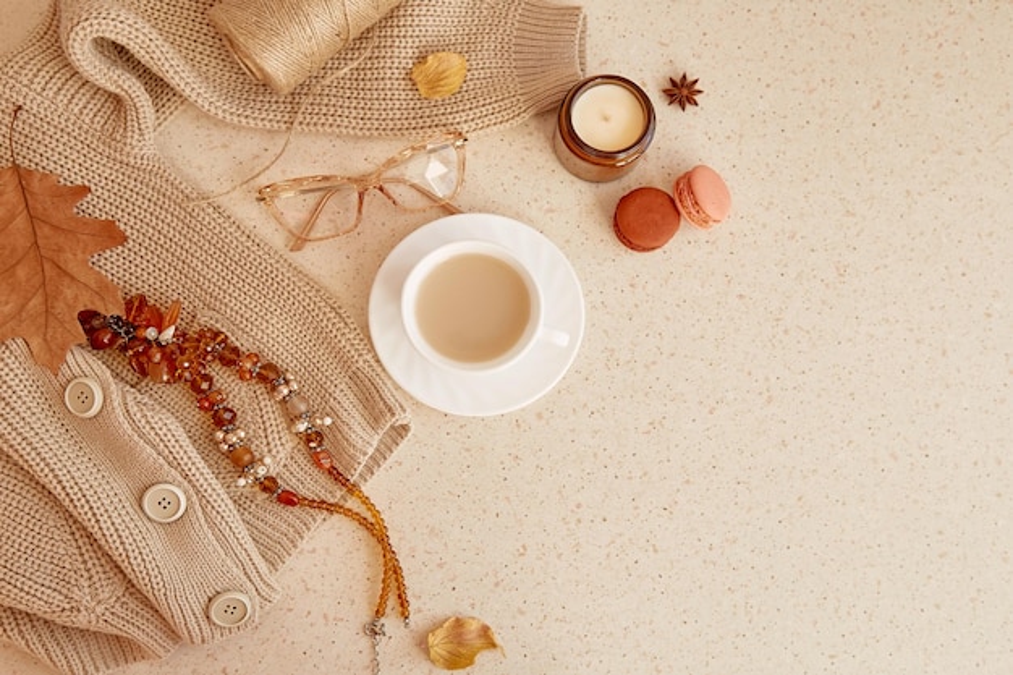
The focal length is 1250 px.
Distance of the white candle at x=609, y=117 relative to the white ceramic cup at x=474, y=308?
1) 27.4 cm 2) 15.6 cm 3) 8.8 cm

2

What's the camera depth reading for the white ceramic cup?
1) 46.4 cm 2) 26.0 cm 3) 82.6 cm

3

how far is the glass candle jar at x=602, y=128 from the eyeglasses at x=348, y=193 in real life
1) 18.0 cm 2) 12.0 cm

1

